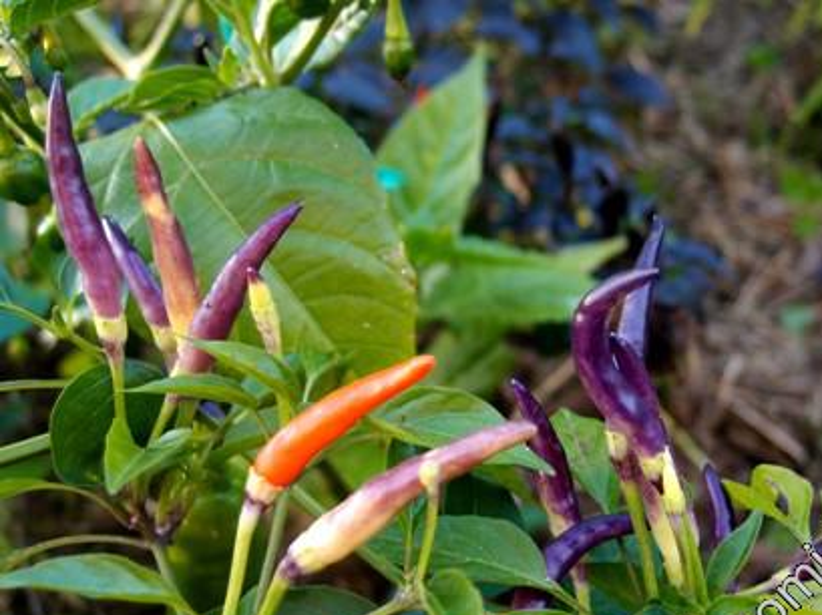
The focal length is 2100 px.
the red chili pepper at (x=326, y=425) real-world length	1.5in
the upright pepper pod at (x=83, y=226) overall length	2.2in
